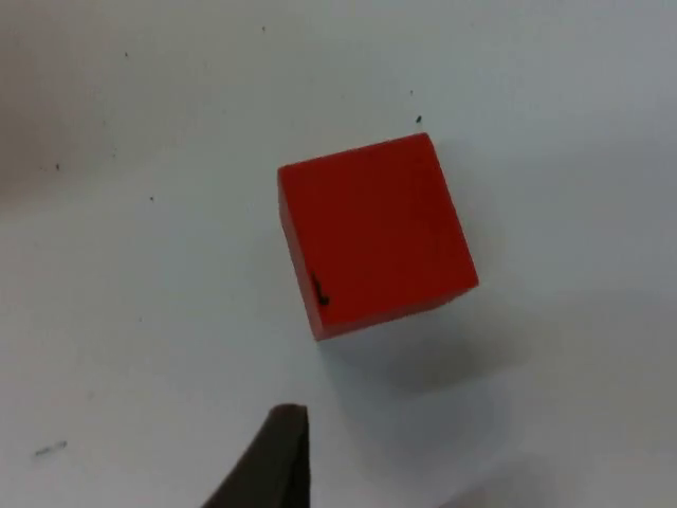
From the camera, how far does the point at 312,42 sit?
0.246 metres

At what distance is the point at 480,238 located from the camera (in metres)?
0.239

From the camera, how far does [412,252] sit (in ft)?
0.598

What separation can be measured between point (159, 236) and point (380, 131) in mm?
90

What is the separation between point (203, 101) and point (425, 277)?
4.43 inches

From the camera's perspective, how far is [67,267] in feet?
0.723

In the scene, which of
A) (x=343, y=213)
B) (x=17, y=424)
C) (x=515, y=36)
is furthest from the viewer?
(x=515, y=36)

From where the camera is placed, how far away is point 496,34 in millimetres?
256

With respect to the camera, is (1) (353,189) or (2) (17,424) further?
(2) (17,424)

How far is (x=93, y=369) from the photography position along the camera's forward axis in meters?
0.215

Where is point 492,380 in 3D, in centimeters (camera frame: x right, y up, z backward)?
(5.5, -3.8, -23.0)

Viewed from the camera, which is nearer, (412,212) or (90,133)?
(412,212)

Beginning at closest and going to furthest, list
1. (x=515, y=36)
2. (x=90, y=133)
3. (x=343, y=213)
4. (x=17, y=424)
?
1. (x=343, y=213)
2. (x=17, y=424)
3. (x=90, y=133)
4. (x=515, y=36)

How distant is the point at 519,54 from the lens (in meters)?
0.256

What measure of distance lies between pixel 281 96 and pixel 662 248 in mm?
155

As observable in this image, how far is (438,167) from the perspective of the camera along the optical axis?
18.7 cm

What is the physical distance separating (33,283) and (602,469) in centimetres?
20.6

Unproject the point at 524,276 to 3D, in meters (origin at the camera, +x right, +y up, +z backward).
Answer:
(0.069, -0.002, -0.238)

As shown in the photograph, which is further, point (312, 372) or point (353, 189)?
point (312, 372)

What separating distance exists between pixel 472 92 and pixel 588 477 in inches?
5.80

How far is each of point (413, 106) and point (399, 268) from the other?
3.57 inches

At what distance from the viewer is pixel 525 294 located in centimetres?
23.7

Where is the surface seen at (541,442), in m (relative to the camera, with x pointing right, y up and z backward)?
(0.071, -0.060, -0.227)
